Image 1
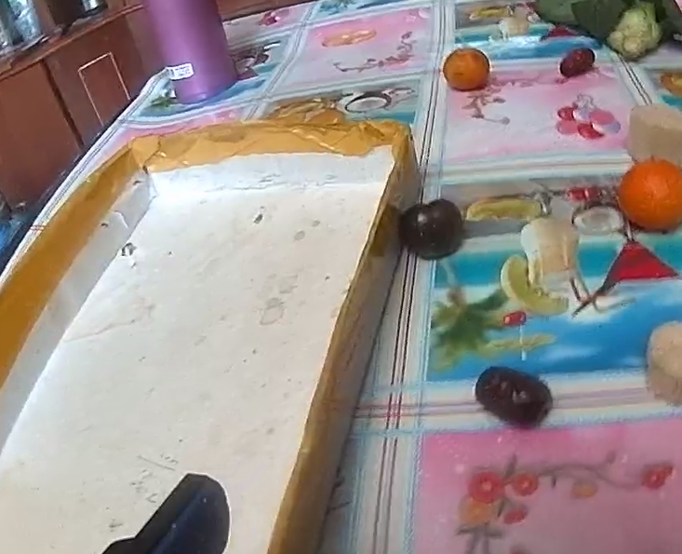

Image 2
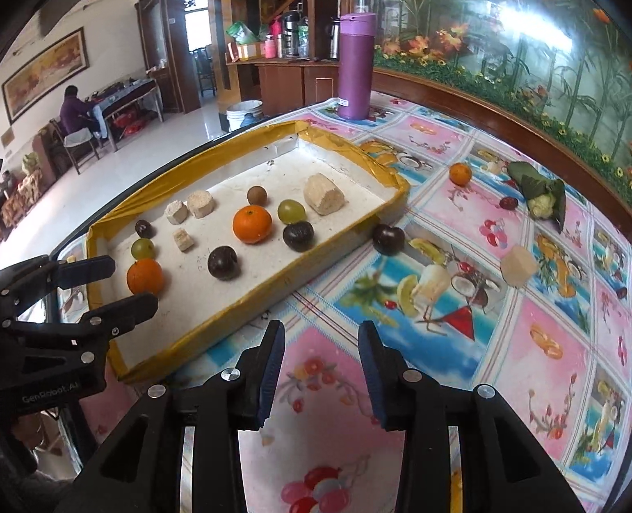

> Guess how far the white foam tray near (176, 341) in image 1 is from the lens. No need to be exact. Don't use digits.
twenty-six centimetres
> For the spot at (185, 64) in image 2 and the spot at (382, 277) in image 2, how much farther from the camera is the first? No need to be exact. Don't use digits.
two hundred twenty centimetres
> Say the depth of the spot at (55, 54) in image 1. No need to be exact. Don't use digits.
one hundred twenty-seven centimetres
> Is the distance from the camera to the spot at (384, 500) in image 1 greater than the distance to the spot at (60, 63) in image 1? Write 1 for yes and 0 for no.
0
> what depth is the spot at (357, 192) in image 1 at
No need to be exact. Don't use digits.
thirty-one centimetres
